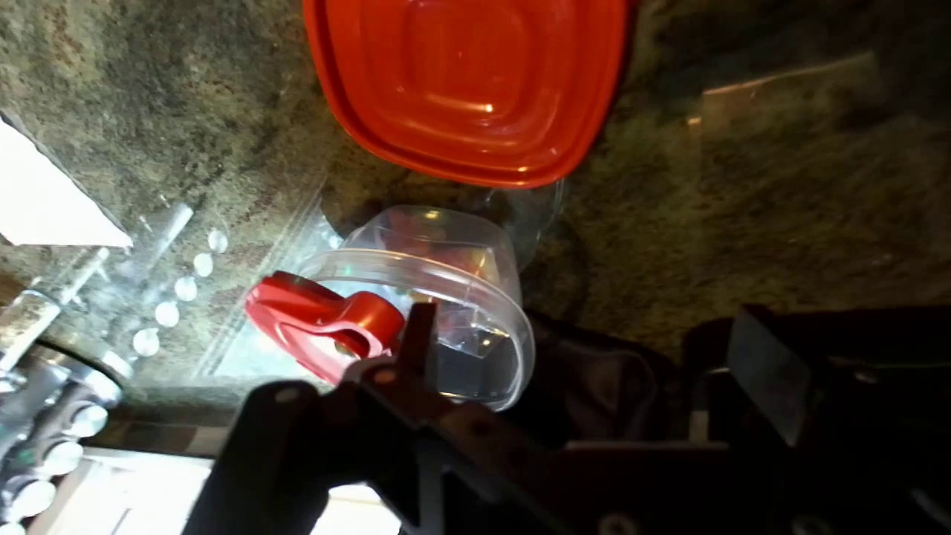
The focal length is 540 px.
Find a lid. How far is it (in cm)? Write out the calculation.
Pixel: (469, 66)
Edges: (325, 94), (614, 94)
Apparent size = 614 - 325 = 289 px
Real size ~ 16.1 cm
Depth = focal length * real size / apparent size = 540 * 16.1 / 289 = 30.1 cm
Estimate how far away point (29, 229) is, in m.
0.558
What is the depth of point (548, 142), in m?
0.309
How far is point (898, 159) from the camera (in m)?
0.274
